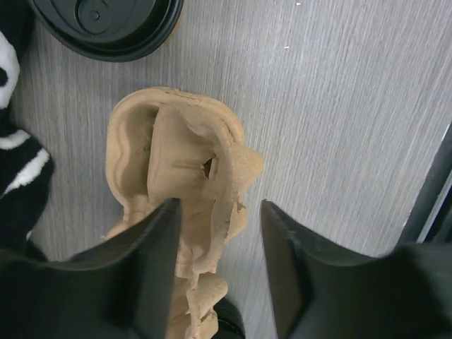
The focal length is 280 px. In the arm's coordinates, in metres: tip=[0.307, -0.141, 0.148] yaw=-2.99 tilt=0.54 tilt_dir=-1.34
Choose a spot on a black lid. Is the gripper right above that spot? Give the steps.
Black lid: at (115, 30)
Where the gripper would land: (220, 204)
Offset right in the picture ≈ -0.057 m
Offset up in the picture ≈ 0.090 m
Picture right, in the arm's axes = (cos(yaw), sin(yaw)) = (cos(-2.99), sin(-2.99)) = (-0.989, -0.151)
Picture up, in the arm's axes = (-sin(yaw), cos(yaw)) = (0.151, -0.989)
Move = offset right * picture right + offset up * picture up = -0.057 * (-0.989, -0.151) + 0.090 * (0.151, -0.989) = (0.070, -0.080) m
Goal = tip + move = (0.307, -0.141) + (0.070, -0.080) = (0.377, -0.221) m
Distance to move = sqrt(0.070^2 + (-0.080)^2) = 0.106 m
Lined up (within 0.02 m)? 0.106 >= 0.02, so no
